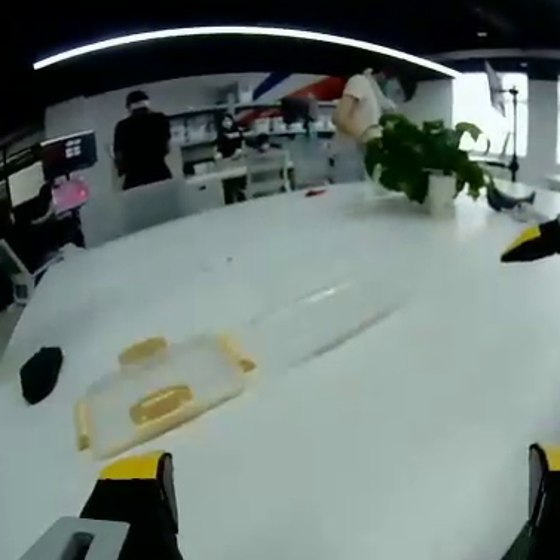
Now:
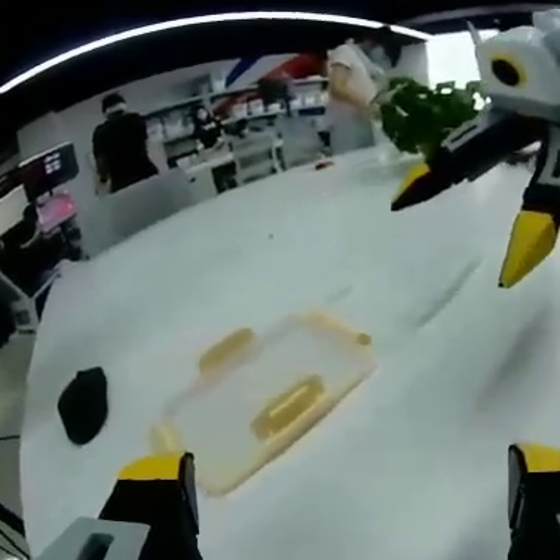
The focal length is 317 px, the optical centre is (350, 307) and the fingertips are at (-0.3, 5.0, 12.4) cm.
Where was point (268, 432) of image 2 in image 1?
[141, 419]
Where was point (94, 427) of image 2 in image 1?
[43, 392]
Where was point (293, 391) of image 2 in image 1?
[163, 392]
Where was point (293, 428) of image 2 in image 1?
[163, 421]
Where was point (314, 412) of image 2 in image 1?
[182, 413]
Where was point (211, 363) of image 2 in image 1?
[130, 359]
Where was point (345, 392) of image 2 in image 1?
[215, 404]
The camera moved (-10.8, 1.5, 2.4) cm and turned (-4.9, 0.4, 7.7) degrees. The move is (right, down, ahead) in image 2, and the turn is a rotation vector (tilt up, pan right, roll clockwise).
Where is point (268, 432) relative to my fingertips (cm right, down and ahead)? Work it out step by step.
In image 1: (141, 419)
Lens distortion: too large to triangulate
Estimated depth: about 19.1 cm
Right of the camera: about -5.4 cm
Down from the camera: about 8.2 cm
From the fingertips = (right, down, depth) - fingertips = (-5.4, 8.2, 19.1) - (-0.3, 5.0, 12.4) = (-5.1, 3.2, 6.7) cm
Between the fingers? no
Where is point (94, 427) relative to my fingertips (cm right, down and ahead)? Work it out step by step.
In image 1: (43, 392)
Lens distortion: too large to triangulate
Estimated depth: about 20.9 cm
Right of the camera: about -24.3 cm
Down from the camera: about 11.3 cm
From the fingertips = (right, down, depth) - fingertips = (-24.3, 11.3, 20.9) - (-0.3, 5.0, 12.4) = (-24.0, 6.3, 8.5) cm
Between the fingers? no
